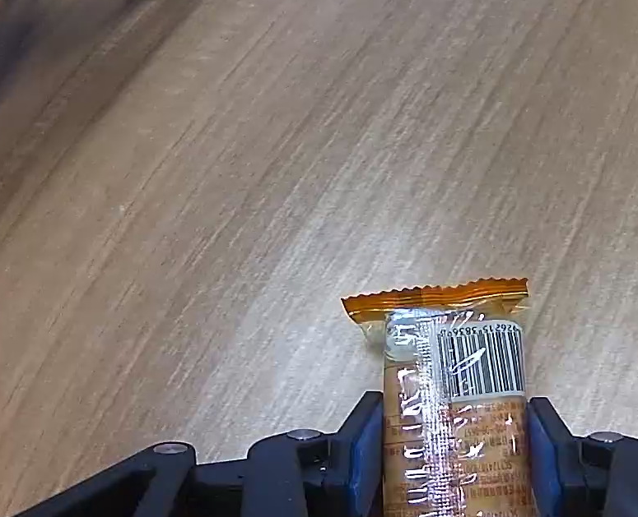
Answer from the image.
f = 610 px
depth of point (364, 368)
(A) 11.7 cm (B) 27.7 cm (C) 18.0 cm
C
Depth reading at point (388, 515)?
(A) 5.4 cm (B) 11.7 cm
B
Given 30 cm, is point (308, 133) nearer the camera than that?
(A) Yes (B) No
A
Point (454, 399) — depth?
(A) 12.6 cm (B) 26.5 cm
A
Say the depth of point (14, 473).
(A) 9.0 cm (B) 18.6 cm (C) 38.6 cm
B
What's the distance from my viewpoint to point (512, 440)?
(A) 11.8 cm (B) 26.2 cm (C) 39.1 cm (D) 17.6 cm
A
Next, the distance between point (512, 440) and point (364, 368).
(A) 6.7 cm (B) 15.2 cm (C) 4.5 cm (D) 10.1 cm
A
